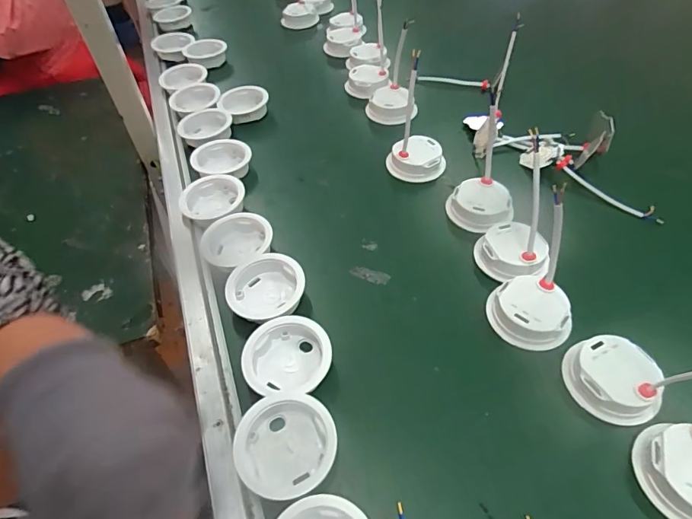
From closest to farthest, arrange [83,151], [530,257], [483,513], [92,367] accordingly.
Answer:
1. [92,367]
2. [483,513]
3. [530,257]
4. [83,151]

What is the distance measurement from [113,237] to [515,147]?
51.1 centimetres

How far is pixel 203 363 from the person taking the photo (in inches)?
14.82

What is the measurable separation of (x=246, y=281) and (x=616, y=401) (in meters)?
0.33

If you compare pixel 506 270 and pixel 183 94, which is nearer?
pixel 506 270

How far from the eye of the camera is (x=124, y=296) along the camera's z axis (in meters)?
0.47

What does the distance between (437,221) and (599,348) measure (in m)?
0.21

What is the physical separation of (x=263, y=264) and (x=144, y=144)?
32.0 centimetres

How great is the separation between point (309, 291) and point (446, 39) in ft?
5.31

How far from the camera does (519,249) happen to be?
422 mm

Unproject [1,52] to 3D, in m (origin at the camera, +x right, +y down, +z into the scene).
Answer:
(-0.551, -0.332, 0.701)

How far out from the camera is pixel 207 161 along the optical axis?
0.57m

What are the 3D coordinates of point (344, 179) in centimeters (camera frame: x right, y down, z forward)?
(-0.2, -9.8, 53.9)

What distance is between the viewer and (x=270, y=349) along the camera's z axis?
15.32 inches

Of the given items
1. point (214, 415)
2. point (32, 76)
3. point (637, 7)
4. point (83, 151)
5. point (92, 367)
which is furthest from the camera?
point (637, 7)

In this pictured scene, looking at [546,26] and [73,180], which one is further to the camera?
[546,26]

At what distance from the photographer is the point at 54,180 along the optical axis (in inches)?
24.12

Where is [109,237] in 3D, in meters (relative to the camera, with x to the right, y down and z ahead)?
(-0.284, -0.027, 0.525)

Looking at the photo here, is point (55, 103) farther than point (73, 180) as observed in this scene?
Yes

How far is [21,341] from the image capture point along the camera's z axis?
25.5 cm

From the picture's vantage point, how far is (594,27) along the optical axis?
164.0cm

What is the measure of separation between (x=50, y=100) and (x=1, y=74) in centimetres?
30.4

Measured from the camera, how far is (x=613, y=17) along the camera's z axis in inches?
62.69
